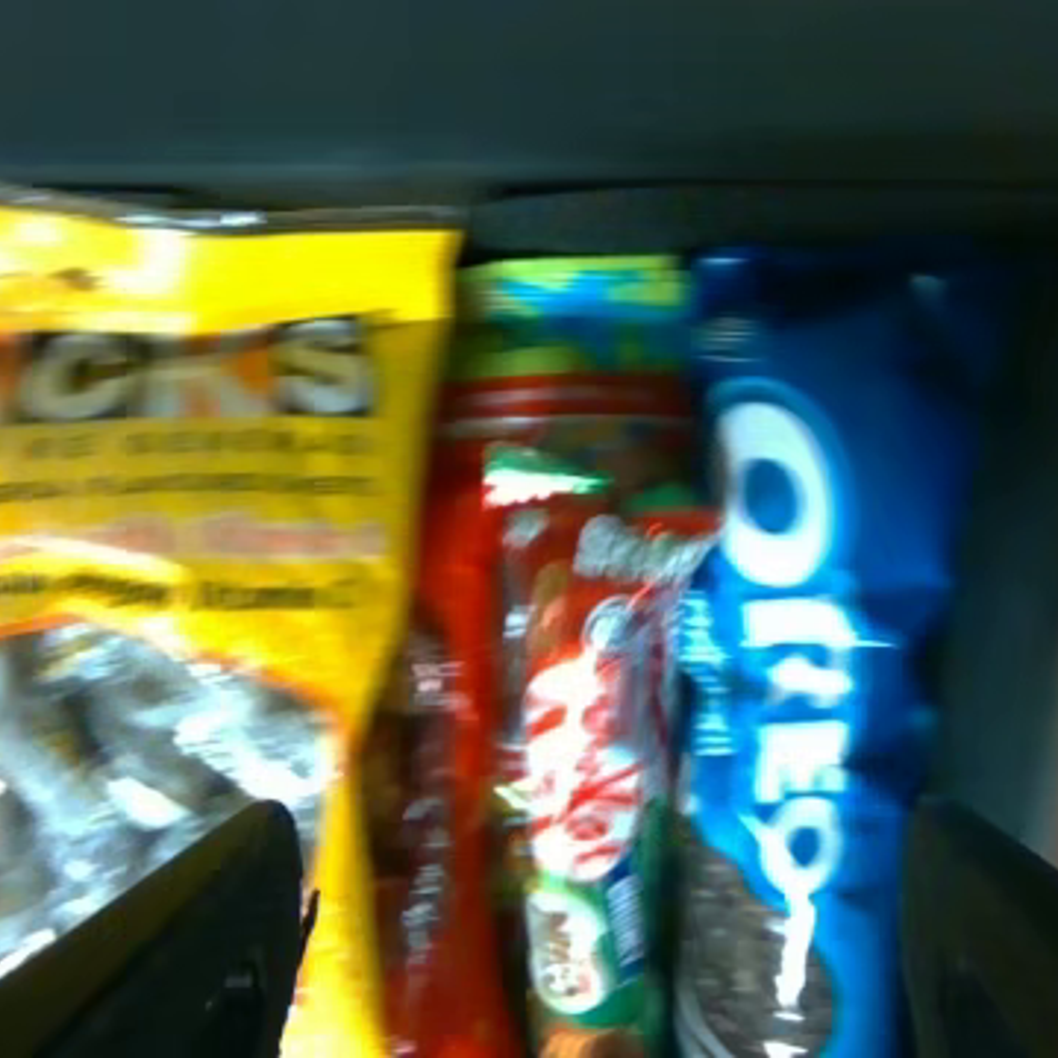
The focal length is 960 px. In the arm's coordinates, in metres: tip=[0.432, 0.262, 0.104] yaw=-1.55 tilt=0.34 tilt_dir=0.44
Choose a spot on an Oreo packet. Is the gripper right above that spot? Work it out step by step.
Oreo packet: at (847, 339)
Spot straight below the gripper: (647, 681)
Error right in the picture: about 0.030 m
Error up in the picture: about 0.057 m
Picture right, in the arm's axes = (cos(yaw), sin(yaw)) = (cos(-1.55), sin(-1.55)) = (0.021, -1.000)
Picture up, in the arm's axes = (-sin(yaw), cos(yaw)) = (1.000, 0.021)
Move = error right * picture right + error up * picture up = 0.030 * (0.021, -1.000) + 0.057 * (1.000, 0.021) = (0.058, -0.029) m
New position = tip + move = (0.432, 0.262) + (0.058, -0.029) = (0.490, 0.233) m
Distance to move = sqrt(0.058^2 + (-0.029)^2) = 0.065 m
Lined up (within 0.02 m)? 0.065 >= 0.02, so no
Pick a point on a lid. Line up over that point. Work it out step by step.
Lid: at (430, 101)
Spot straight below the gripper: (647, 681)
Error right in the picture: about -0.026 m
Error up in the picture: about 0.086 m
Picture right, in the arm's axes = (cos(yaw), sin(yaw)) = (cos(-1.55), sin(-1.55)) = (0.021, -1.000)
Picture up, in the arm's axes = (-sin(yaw), cos(yaw)) = (1.000, 0.021)
Move = error right * picture right + error up * picture up = -0.026 * (0.021, -1.000) + 0.086 * (1.000, 0.021) = (0.085, 0.028) m
New position = tip + move = (0.432, 0.262) + (0.085, 0.028) = (0.517, 0.290) m
Distance to move = sqrt(0.085^2 + 0.028^2) = 0.089 m
Already lined up (within 0.02 m)? 0.089 >= 0.02, so no
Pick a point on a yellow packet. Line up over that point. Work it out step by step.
Yellow packet: at (45, 409)
Spot straight below the gripper: (647, 681)
Error right in the picture: about -0.084 m
Error up in the picture: about 0.046 m
Picture right, in the arm's axes = (cos(yaw), sin(yaw)) = (cos(-1.55), sin(-1.55)) = (0.021, -1.000)
Picture up, in the arm's axes = (-sin(yaw), cos(yaw)) = (1.000, 0.021)
Move = error right * picture right + error up * picture up = -0.084 * (0.021, -1.000) + 0.046 * (1.000, 0.021) = (0.044, 0.085) m
New position = tip + move = (0.432, 0.262) + (0.044, 0.085) = (0.476, 0.347) m
Distance to move = sqrt(0.044^2 + 0.085^2) = 0.096 m
Already lined up (within 0.02 m)? 0.096 >= 0.02, so no
